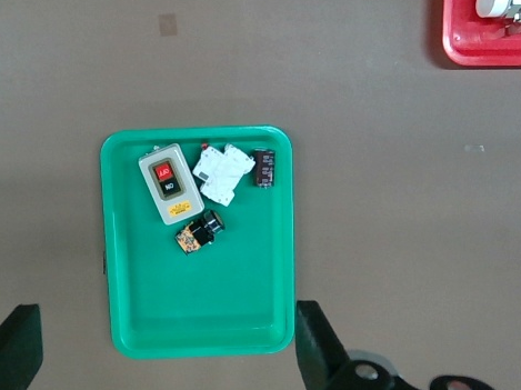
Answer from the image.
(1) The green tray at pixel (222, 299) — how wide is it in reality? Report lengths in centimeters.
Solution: 26.4 cm
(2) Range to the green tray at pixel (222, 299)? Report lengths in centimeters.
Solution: 64.0 cm
